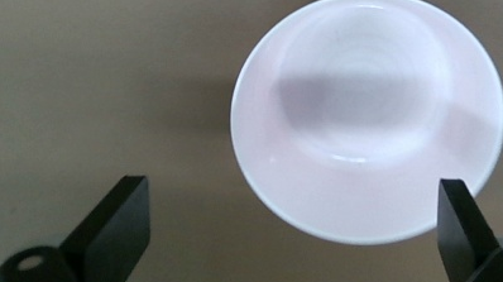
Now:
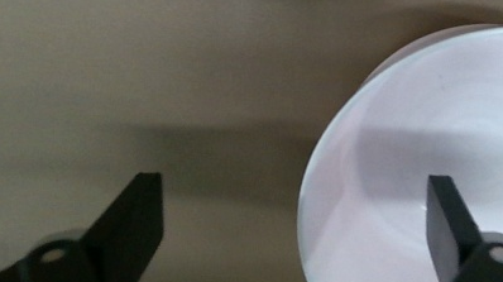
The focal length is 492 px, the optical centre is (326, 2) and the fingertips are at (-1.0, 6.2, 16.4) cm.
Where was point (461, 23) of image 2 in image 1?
out of view
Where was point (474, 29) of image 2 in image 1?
out of view
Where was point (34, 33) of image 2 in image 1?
[48, 2]
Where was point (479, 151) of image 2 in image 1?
[365, 85]
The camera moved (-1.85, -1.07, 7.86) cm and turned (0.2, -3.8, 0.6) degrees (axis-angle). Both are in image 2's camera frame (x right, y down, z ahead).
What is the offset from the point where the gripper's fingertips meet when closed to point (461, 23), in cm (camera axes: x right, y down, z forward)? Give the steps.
Same point in image 1: out of view, so can't triangulate
Depth ≈ 17.5 cm
Right of the camera = (x − centre x) × depth / focal length = (461 − 326) × 17.5 / 492 = 4.8 cm
Down from the camera = (y − centre y) × depth / focal length = (23 − 2) × 17.5 / 492 = 0.7 cm
Offset = (right, down, depth) − fingertips = (4.8, 0.7, 17.5) − (-1.0, 6.2, 16.4) = (5.8, -5.5, 1.1) cm
Is that point where the fingertips would close? no
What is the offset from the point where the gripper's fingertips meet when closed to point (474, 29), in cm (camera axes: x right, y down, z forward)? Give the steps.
Same point in image 1: out of view, so can't triangulate
Depth ≈ 15.8 cm
Right of the camera = (x − centre x) × depth / focal length = (474 − 326) × 15.8 / 492 = 4.8 cm
Down from the camera = (y − centre y) × depth / focal length = (29 − 2) × 15.8 / 492 = 0.9 cm
Offset = (right, down, depth) − fingertips = (4.8, 0.9, 15.8) − (-1.0, 6.2, 16.4) = (5.8, -5.3, -0.6) cm
Is that point where the fingertips would close? no
